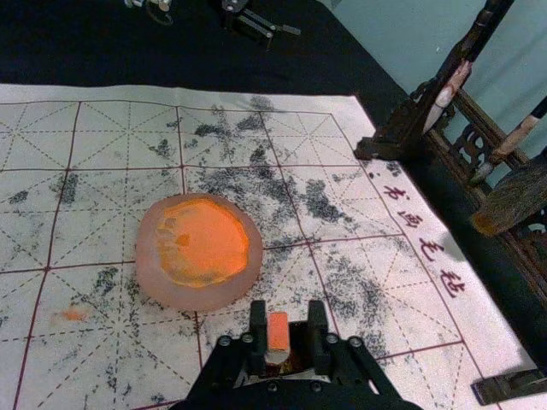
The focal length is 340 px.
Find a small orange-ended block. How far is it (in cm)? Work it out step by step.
Pixel: (278, 354)
Endpoints: (277, 312), (277, 364)
Size in the image = 364 − 312 = 52 px
Real size ≈ 2.1 cm
Depth = focal length × real size / size in the image = 340 × 2.1 / 52 = 13.7 cm
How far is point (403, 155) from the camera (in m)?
0.393
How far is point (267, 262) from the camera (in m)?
0.273
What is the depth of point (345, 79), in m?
0.516
